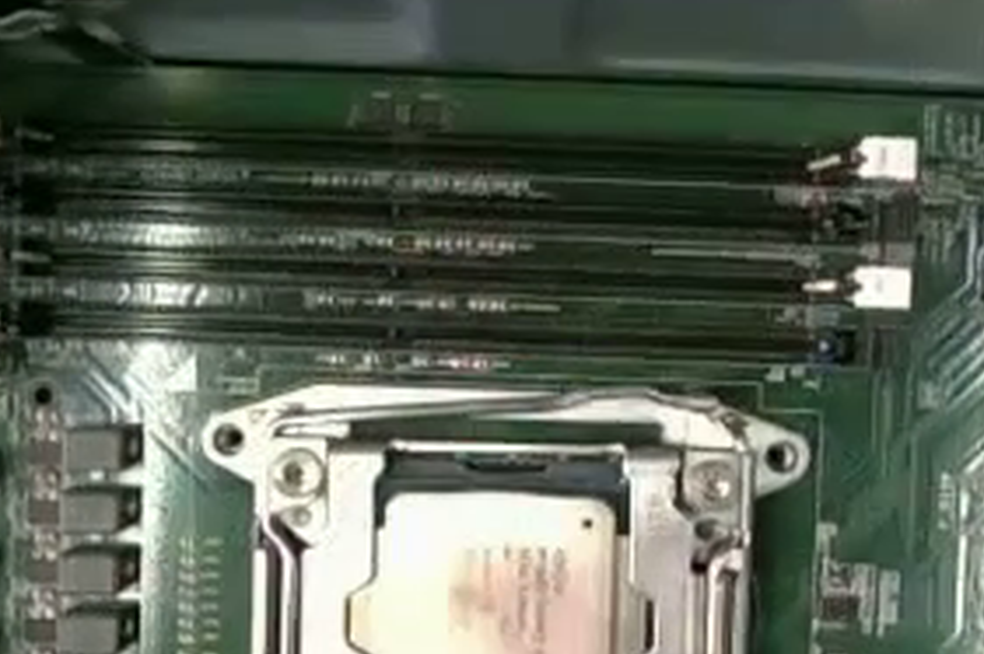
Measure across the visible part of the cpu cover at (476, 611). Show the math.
Actual span ≈ 8.3 cm
Endpoints: (254, 606), (747, 619)
Apparent span = √((747 − 254)² + (619 − 606)²) = 493 px
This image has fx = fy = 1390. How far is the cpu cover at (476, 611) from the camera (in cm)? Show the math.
Depth = focal length × actual span / apparent span = 1390 × 8.3 / 493 = 23.4 cm
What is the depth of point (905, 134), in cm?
23.7
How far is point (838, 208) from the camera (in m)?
0.229
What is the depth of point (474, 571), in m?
0.229
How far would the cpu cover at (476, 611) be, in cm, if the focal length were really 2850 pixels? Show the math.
Depth = focal length × actual span / apparent span = 2850 × 8.3 / 493 = 48.0 cm
